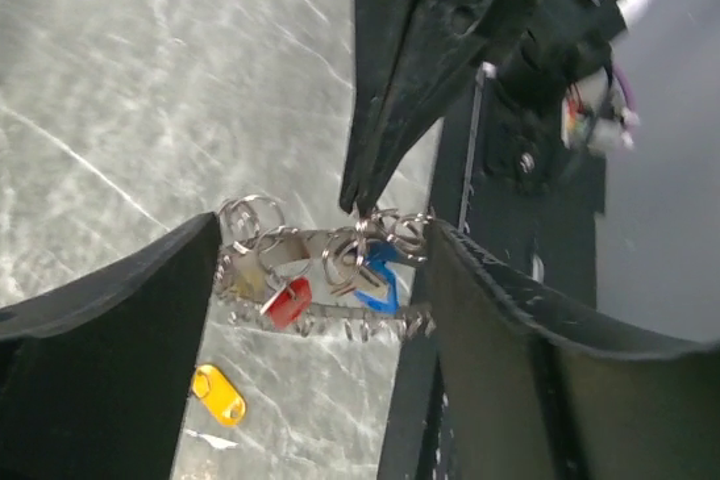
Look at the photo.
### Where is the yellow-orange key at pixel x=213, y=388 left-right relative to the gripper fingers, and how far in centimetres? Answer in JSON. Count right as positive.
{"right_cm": -8.9}

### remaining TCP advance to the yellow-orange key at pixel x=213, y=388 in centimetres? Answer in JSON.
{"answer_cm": 3.2}

